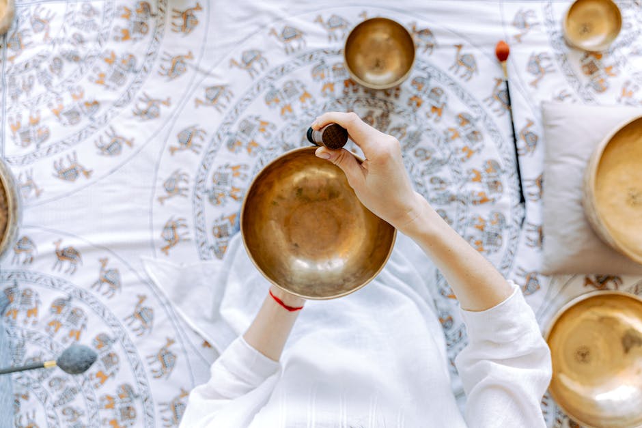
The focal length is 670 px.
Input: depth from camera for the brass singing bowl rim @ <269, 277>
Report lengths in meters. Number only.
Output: 0.854
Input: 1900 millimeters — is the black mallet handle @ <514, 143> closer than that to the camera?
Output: Yes
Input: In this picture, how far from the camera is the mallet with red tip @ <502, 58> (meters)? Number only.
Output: 1.035
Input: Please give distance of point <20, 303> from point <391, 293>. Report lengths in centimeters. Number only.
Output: 55.1
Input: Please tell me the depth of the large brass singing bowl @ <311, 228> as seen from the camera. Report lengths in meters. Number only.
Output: 0.899
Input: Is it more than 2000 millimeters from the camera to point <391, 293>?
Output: No
